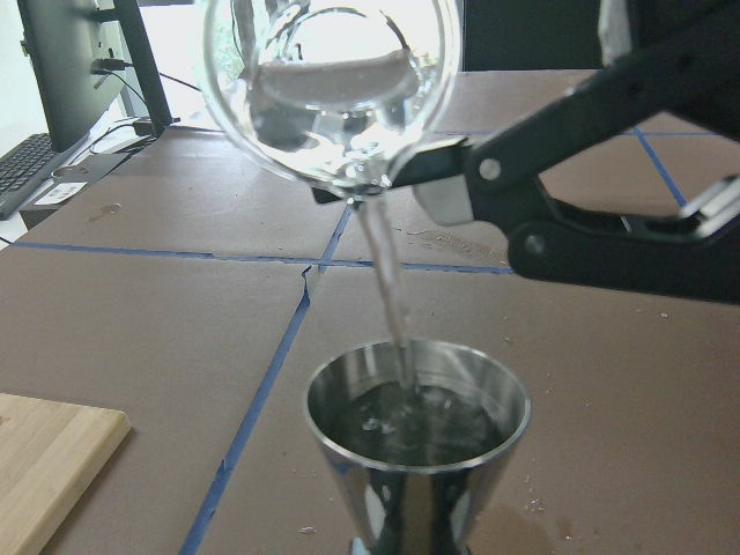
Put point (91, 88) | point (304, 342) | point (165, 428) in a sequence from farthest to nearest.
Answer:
point (91, 88)
point (304, 342)
point (165, 428)

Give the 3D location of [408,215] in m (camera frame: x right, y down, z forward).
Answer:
(0.047, -0.080, 0.659)

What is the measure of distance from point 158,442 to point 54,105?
0.632 m

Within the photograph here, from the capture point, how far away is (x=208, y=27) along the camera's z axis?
10.8 centimetres

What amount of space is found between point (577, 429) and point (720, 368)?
0.450 feet

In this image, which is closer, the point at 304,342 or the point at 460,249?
the point at 304,342

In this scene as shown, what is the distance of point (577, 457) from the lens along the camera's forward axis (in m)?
0.359

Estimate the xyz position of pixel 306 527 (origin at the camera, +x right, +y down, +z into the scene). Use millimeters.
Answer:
(-39, 152, 330)

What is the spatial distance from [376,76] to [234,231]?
556 mm

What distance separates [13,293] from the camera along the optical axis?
570 millimetres

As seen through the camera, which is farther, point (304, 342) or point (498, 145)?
point (304, 342)

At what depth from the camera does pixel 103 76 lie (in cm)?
98.9

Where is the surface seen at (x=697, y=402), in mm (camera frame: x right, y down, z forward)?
(238, 89, 390)

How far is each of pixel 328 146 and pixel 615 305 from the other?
1.420 ft

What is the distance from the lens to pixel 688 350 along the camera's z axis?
434mm

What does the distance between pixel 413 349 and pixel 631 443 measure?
0.221m

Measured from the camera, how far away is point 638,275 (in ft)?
0.388

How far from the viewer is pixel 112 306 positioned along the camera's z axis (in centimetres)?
53.8

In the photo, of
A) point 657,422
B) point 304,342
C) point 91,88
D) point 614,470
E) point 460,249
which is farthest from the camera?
point 91,88

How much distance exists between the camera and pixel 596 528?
0.318 meters

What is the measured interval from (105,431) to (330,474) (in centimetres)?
16.3

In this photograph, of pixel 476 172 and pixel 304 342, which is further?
pixel 304 342

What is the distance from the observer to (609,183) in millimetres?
693
